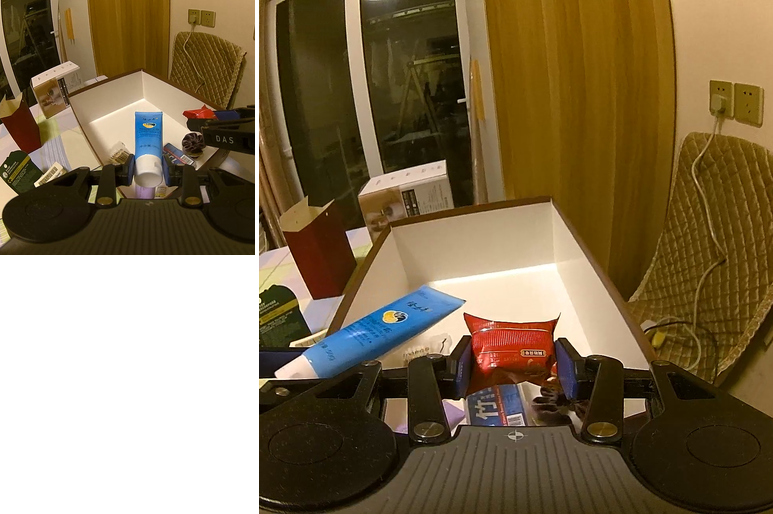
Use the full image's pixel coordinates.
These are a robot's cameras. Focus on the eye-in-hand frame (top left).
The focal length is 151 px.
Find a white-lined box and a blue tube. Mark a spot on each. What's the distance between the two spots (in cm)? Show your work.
White-lined box: pixel (104, 106), depth ≈ 43.3 cm
Blue tube: pixel (148, 134), depth ≈ 17.1 cm
Gap in the image plane ≈ 14.7 cm
Depth gap = 43.3 − 17.1 = 26.2 cm
Total distance = √(gap in the image plane² + depth gap²) = √(14.7² + 26.2²) = 30.0 cm
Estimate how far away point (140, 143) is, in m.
0.159
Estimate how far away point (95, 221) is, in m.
0.047
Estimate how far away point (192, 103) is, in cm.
34.1
